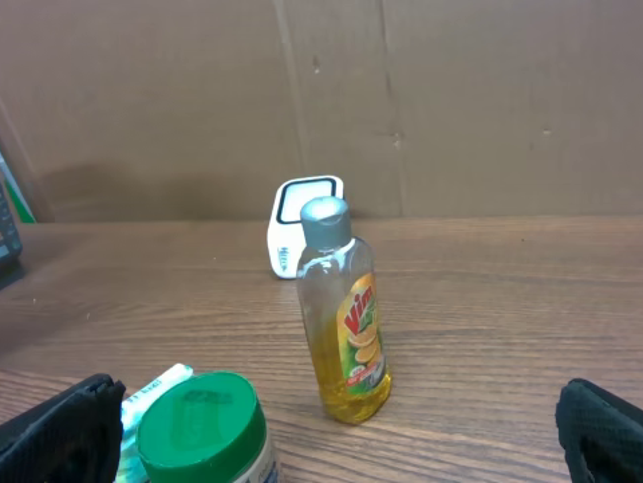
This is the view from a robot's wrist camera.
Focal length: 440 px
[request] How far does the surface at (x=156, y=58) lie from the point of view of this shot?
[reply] about 0.692 meters
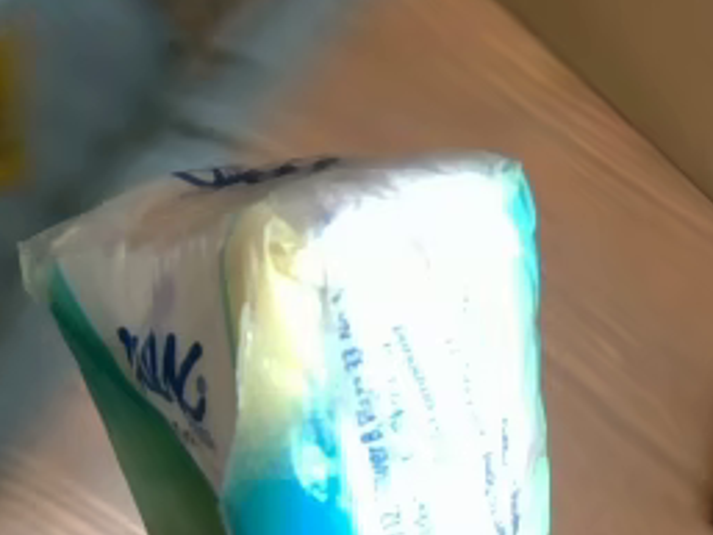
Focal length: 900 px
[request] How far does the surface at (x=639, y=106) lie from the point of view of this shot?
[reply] about 0.595 meters
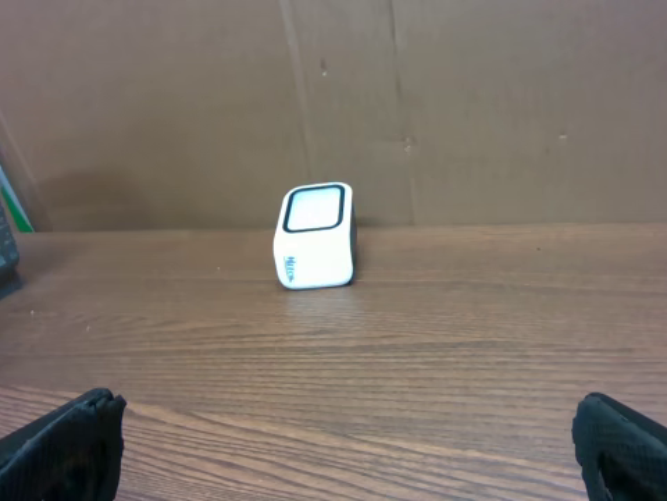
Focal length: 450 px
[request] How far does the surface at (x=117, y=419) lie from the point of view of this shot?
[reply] about 0.097 meters
